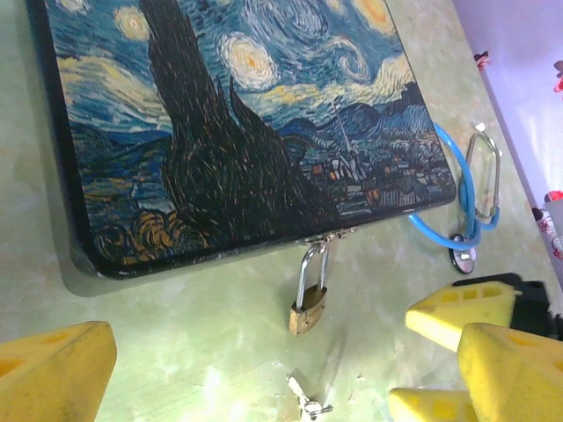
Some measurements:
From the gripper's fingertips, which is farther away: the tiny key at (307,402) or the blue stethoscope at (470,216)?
blue stethoscope
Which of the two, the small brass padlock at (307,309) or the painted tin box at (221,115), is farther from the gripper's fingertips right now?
small brass padlock
